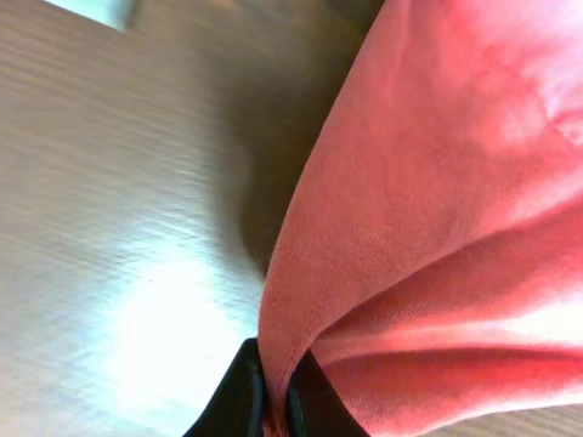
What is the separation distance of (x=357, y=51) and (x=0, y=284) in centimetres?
16.6

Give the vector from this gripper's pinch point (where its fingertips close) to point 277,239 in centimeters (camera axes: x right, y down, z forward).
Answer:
(0.0, -2.6, 5.1)

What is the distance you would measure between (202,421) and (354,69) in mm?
128

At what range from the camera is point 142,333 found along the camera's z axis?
0.159 m

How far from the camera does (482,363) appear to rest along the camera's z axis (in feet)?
0.550

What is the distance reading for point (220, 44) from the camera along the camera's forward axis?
144 mm

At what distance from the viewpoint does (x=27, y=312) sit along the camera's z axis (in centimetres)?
15.2

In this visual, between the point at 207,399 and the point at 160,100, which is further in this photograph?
the point at 207,399

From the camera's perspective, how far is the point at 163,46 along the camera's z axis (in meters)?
0.142

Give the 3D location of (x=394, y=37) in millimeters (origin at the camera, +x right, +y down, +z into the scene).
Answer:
(37, -66, 145)

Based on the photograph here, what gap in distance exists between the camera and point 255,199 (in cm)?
15.5

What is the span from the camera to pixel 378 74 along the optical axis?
146 millimetres

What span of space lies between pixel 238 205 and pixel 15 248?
88 millimetres

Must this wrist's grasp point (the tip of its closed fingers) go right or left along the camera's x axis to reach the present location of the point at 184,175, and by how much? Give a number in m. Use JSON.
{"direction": "left", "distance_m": 0.037}

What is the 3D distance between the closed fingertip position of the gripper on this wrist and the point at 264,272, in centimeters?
6.6

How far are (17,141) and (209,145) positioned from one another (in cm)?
7.1

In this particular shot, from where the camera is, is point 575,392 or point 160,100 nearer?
point 160,100

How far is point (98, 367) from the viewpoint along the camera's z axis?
0.159 m

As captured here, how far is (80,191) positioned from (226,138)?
0.194ft

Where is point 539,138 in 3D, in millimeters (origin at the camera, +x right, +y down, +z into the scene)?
(104, -33, 168)

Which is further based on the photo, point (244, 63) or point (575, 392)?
point (575, 392)

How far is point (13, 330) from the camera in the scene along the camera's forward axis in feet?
0.501

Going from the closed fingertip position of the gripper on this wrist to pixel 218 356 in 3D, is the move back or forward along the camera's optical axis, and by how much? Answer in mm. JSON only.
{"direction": "forward", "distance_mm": 69}

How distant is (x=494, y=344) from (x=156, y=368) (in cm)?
14.1

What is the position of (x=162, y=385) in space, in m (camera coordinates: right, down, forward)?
(-0.054, 0.070, 0.163)
